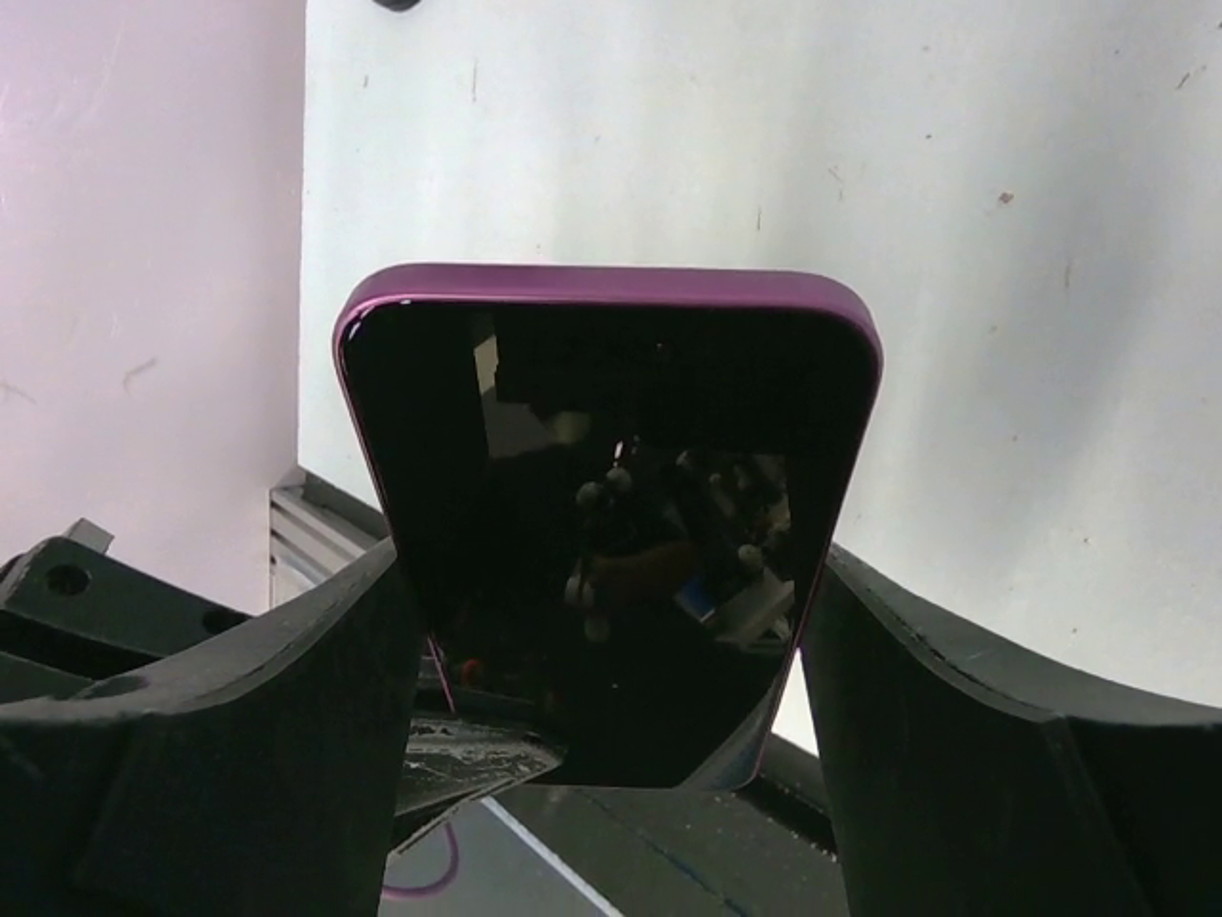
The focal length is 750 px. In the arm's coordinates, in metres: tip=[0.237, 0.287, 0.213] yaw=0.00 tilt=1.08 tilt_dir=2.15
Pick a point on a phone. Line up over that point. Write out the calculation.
Phone: pixel (613, 449)
Going straight down, the gripper lands at: (613, 548)
Offset right in the picture: about 0.029 m
Offset up in the picture: about 0.021 m
Picture right, in the arm's axes = (cos(yaw), sin(yaw)) = (cos(0.00), sin(0.00)) = (1.000, 0.000)
Picture up, in the arm's axes = (-sin(yaw), cos(yaw)) = (0.000, 1.000)
Move = offset right * picture right + offset up * picture up = 0.029 * (1.000, 0.000) + 0.021 * (0.000, 1.000) = (0.029, 0.021) m
Target = tip + move = (0.237, 0.287) + (0.029, 0.021) = (0.266, 0.308) m
Distance to move = sqrt(0.029^2 + 0.021^2) = 0.036 m
Lined up before moving (within 0.02 m)? 0.036 >= 0.02, so no
